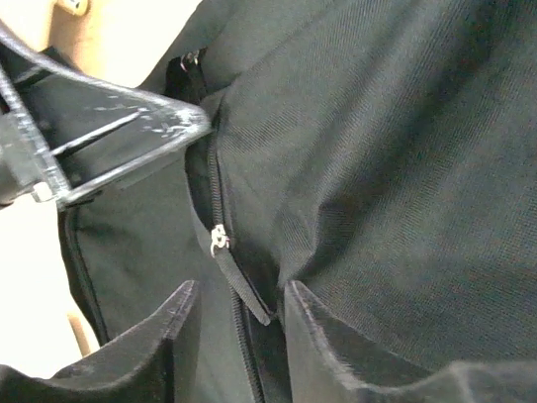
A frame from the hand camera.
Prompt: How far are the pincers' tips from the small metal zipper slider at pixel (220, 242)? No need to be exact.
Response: Looks like 0.08 m.

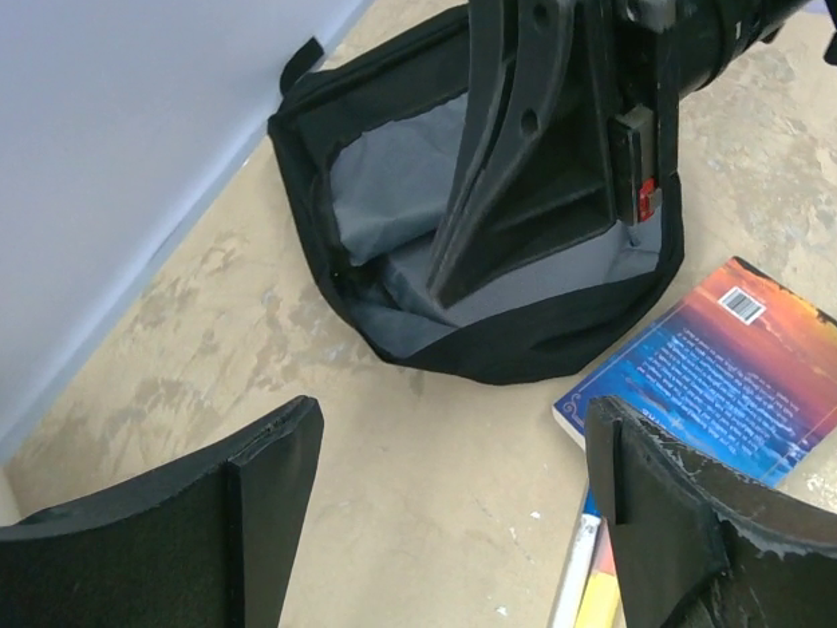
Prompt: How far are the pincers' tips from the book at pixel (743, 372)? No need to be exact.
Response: Looks like 0.35 m.

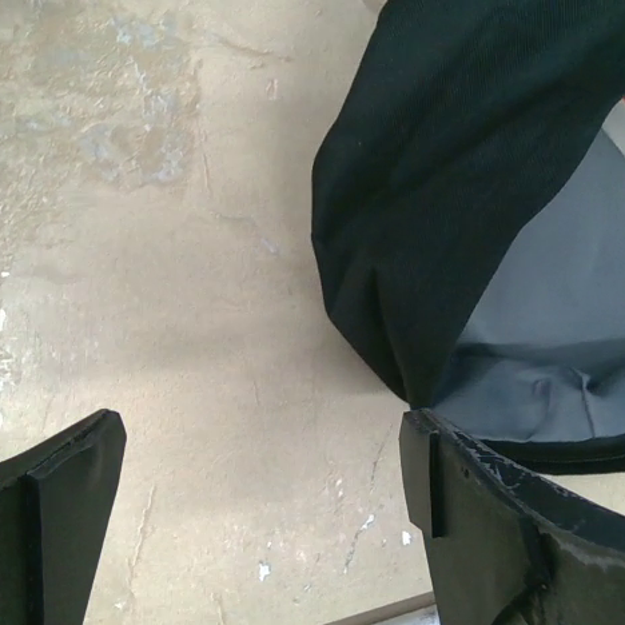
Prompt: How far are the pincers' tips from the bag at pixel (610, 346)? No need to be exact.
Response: Looks like 0.22 m.

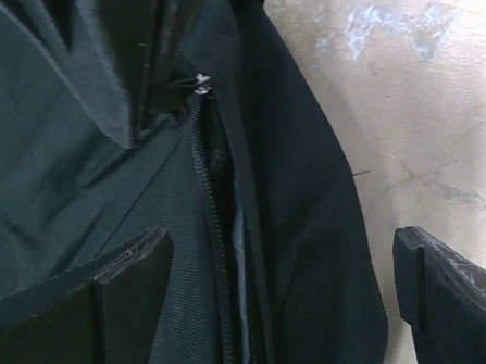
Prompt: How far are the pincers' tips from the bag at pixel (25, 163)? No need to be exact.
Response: Looks like 0.24 m.

